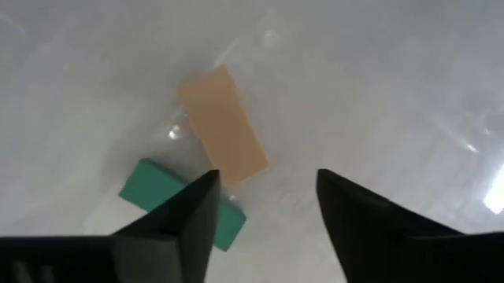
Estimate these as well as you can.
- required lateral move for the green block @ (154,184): left
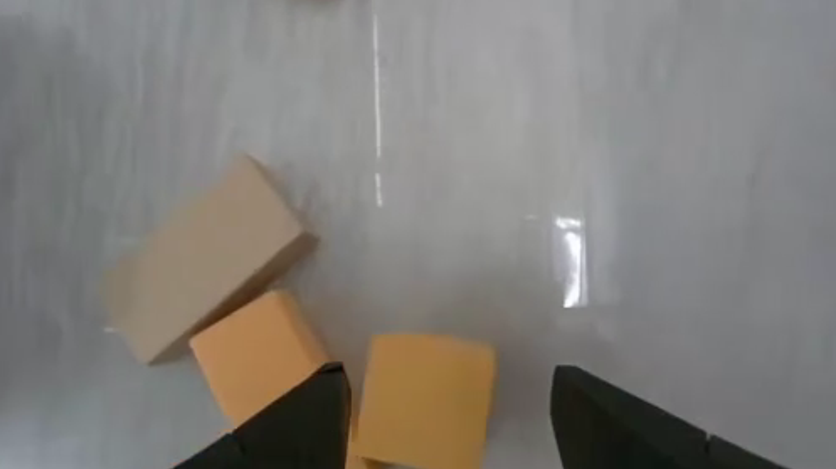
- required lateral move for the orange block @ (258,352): left
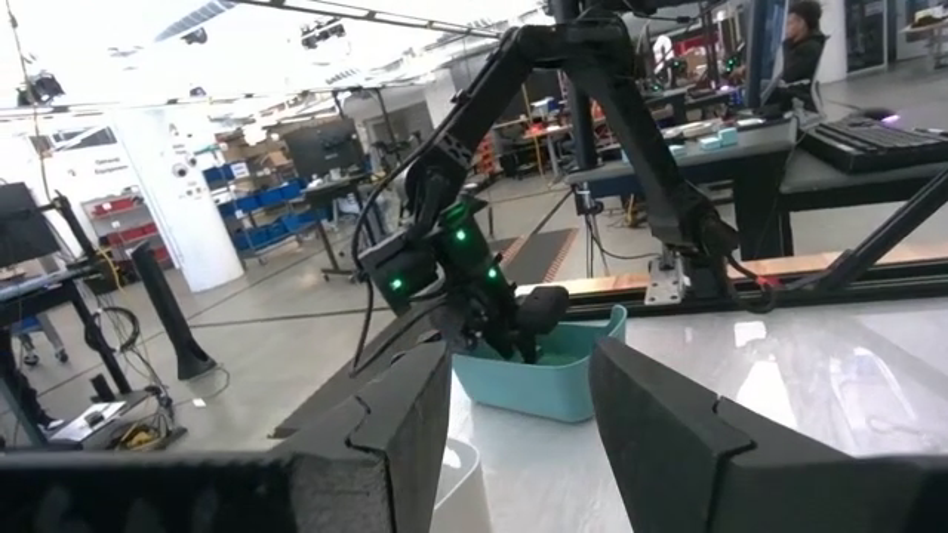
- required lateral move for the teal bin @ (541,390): right
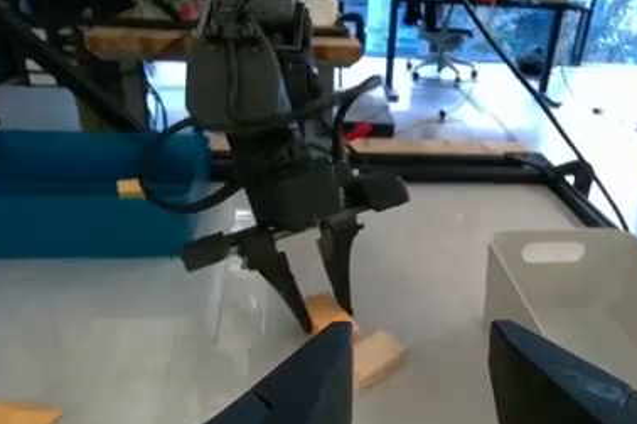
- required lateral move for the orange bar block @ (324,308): left
